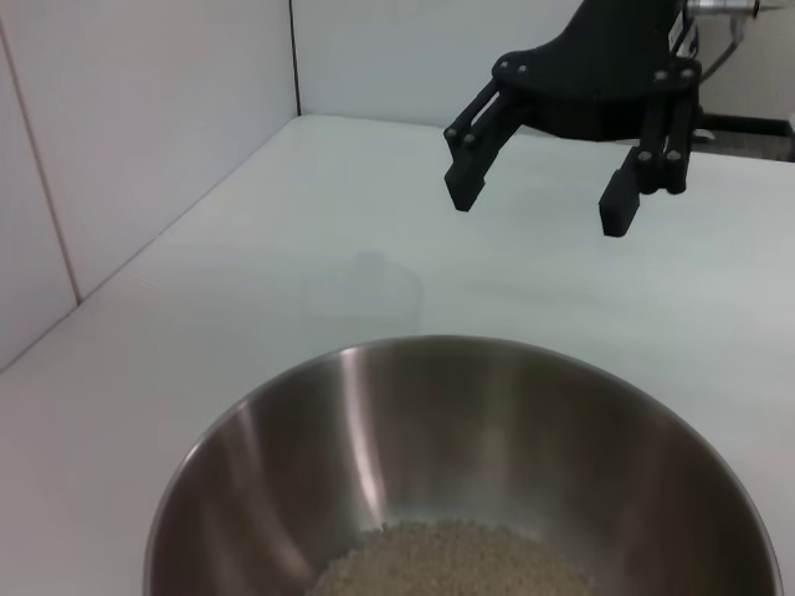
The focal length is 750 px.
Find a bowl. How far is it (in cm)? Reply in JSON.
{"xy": [372, 410], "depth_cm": 36.9}
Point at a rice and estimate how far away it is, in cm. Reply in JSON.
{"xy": [447, 559], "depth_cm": 36.4}
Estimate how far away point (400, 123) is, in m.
0.84
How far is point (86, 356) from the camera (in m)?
0.50
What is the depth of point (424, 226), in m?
0.64
